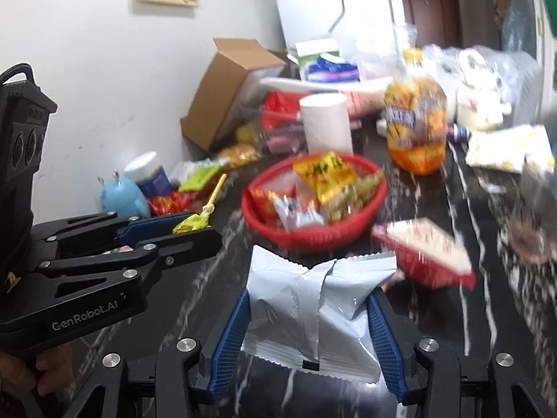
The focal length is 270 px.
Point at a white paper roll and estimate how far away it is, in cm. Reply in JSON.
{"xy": [327, 125], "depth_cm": 38.7}
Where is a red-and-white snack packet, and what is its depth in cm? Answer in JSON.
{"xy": [427, 252], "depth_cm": 20.5}
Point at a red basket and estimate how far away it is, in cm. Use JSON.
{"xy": [313, 236], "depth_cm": 26.2}
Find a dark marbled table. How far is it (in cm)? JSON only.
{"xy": [508, 338], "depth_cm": 18.1}
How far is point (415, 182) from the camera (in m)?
0.40
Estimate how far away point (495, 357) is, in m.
0.06
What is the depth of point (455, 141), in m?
0.48
